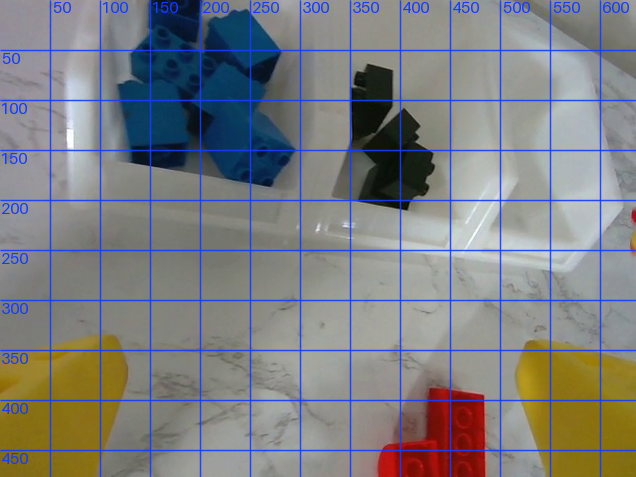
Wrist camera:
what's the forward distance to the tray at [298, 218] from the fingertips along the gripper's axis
Approx. 0.134 meters
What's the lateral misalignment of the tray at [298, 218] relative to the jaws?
0.014 meters left
